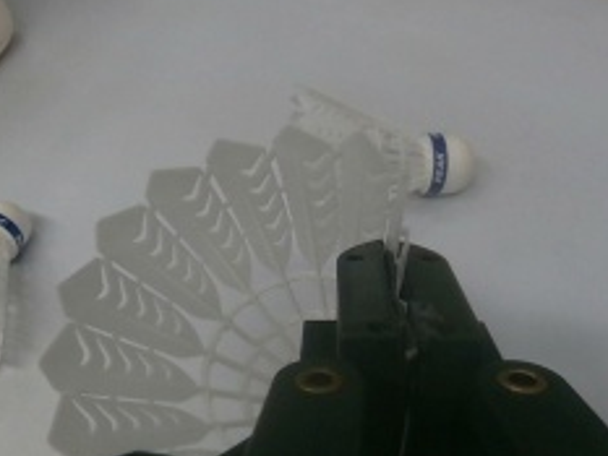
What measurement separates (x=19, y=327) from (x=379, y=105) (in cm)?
20.0

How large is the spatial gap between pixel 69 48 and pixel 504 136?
0.281 meters

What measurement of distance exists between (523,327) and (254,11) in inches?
10.20

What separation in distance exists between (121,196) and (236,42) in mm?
123

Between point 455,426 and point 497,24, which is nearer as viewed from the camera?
point 455,426

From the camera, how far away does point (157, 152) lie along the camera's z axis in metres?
0.304

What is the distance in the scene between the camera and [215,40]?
354mm

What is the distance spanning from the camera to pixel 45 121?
339mm

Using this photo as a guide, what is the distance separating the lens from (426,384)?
0.076m

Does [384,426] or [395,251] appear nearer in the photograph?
[384,426]

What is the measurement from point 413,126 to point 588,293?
0.380 feet

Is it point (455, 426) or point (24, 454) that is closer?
point (455, 426)

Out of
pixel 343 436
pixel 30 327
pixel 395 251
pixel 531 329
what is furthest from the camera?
pixel 30 327

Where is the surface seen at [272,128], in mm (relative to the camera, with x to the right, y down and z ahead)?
(-16, -51, 298)

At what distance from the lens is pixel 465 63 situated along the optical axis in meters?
0.300

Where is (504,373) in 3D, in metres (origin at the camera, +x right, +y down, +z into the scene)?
(0.026, 0.019, 0.071)

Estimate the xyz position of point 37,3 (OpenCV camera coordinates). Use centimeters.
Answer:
(-19.0, -16.0, 42.3)

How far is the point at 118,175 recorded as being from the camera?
0.982ft

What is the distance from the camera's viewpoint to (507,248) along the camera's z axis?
0.229 meters

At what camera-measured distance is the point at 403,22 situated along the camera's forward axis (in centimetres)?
33.1

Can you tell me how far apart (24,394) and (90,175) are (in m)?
0.119

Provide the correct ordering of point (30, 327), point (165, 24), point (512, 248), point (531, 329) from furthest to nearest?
1. point (165, 24)
2. point (30, 327)
3. point (512, 248)
4. point (531, 329)

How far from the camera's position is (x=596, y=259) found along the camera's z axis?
21.9 centimetres
